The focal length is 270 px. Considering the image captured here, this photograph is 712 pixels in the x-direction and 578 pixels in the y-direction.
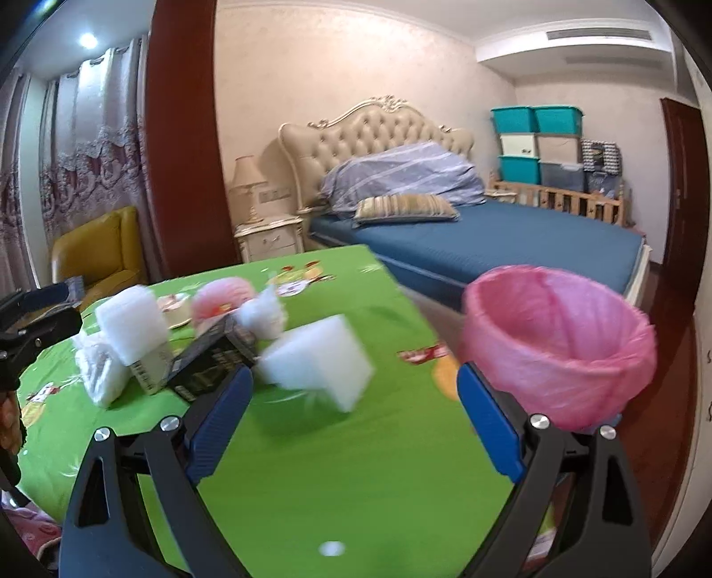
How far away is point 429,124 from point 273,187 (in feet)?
5.33

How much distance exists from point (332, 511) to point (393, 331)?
7.69 inches

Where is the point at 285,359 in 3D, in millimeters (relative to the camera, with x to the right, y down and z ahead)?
(-52, 50, 198)

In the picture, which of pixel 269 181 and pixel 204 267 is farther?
pixel 269 181

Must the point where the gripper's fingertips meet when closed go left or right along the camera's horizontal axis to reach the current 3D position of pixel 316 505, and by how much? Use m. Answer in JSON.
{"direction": "left", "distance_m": 0.024}

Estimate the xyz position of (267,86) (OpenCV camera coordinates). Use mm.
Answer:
(-697, -1653, 1654)

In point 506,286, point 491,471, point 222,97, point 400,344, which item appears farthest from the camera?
point 222,97

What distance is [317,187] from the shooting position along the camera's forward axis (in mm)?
2006

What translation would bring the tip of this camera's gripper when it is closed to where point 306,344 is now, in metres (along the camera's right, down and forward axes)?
(-0.035, 0.000, 0.060)

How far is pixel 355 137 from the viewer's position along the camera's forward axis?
6.584ft

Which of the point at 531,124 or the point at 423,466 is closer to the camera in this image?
the point at 423,466

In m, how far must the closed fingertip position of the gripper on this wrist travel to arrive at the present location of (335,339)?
0.07

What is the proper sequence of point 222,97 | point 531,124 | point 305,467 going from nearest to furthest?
point 305,467 < point 222,97 < point 531,124

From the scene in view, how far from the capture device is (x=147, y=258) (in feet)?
5.02

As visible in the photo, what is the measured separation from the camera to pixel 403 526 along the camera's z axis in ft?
0.36

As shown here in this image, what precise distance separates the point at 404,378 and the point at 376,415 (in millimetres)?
45

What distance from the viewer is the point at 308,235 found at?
2.11 m

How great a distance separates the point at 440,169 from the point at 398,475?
6.752 feet

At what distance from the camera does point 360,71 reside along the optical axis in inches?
75.26

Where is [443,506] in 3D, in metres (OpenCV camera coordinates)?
(0.051, 0.122, 0.116)

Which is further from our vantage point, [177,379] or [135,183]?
[135,183]

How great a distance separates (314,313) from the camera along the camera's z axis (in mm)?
346

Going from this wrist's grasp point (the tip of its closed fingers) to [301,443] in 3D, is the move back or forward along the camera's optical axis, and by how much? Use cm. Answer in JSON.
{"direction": "forward", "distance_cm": 4.3}

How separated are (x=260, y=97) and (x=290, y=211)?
1.01 meters

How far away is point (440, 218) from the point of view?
4.419 feet

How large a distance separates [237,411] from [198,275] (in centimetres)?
58.6

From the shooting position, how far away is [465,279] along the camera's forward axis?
810 millimetres
